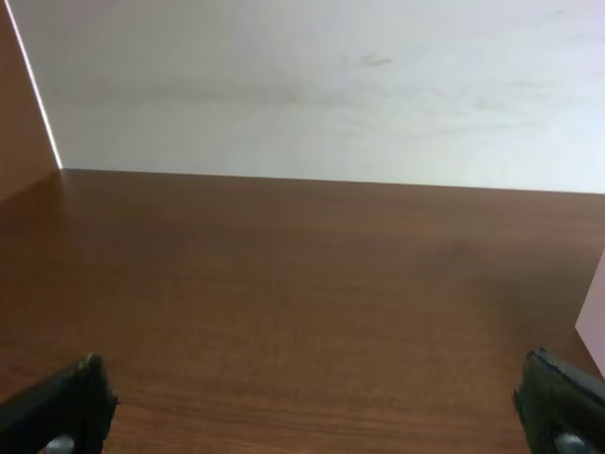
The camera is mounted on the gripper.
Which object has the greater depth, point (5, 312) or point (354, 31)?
point (354, 31)

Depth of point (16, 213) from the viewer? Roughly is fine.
59 cm

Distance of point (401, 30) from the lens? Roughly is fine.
52 cm

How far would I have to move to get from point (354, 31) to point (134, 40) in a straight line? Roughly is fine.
31 cm

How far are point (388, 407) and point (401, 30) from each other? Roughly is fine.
44 cm

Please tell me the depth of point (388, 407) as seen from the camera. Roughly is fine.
29 cm

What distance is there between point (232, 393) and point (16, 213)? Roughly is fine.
46 cm

